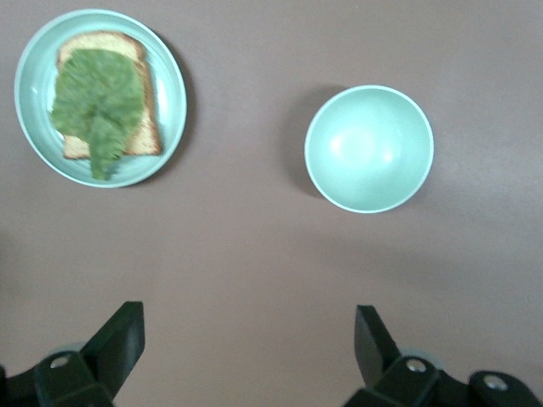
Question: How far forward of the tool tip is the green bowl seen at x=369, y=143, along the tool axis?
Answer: The approach-axis offset between the TCP and the green bowl seen at x=369, y=143 is 0.264 metres.

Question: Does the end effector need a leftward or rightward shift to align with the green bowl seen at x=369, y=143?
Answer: The green bowl seen at x=369, y=143 lies to the gripper's right.

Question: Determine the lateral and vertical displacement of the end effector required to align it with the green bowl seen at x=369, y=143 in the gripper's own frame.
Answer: Aligning the claw with the green bowl seen at x=369, y=143 in gripper coordinates takes 0.123 metres right and 0.092 metres up.

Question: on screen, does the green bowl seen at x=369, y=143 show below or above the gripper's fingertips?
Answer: In the image, the green bowl seen at x=369, y=143 is above the gripper's fingertips.

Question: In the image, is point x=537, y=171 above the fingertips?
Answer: Yes.

